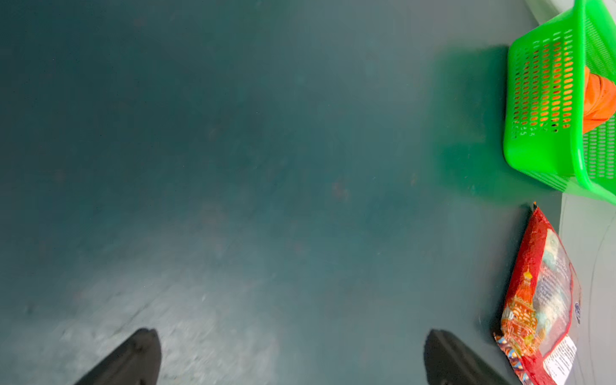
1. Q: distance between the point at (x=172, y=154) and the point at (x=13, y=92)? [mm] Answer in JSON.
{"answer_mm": 75}
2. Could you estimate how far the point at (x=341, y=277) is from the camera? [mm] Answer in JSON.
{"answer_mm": 255}
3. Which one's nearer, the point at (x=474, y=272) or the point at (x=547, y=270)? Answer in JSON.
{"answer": "point at (x=474, y=272)"}
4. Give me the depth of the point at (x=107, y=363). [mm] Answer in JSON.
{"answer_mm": 77}
